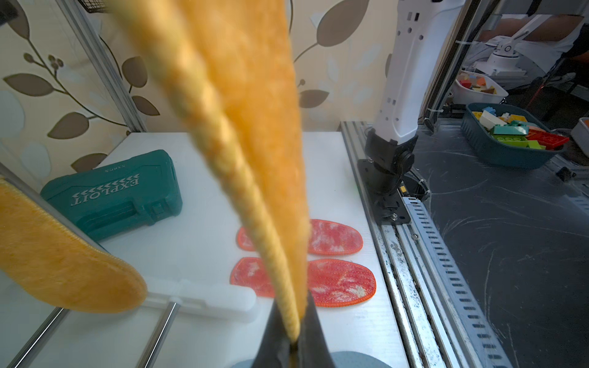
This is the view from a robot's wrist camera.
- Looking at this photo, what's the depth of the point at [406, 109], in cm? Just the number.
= 32.0
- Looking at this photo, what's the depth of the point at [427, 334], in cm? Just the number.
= 29.8
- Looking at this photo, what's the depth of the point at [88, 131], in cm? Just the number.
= 57.4
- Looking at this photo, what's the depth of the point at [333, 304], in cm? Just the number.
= 32.0
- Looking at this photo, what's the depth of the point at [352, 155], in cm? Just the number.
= 58.9
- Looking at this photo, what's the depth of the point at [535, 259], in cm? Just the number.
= 37.1
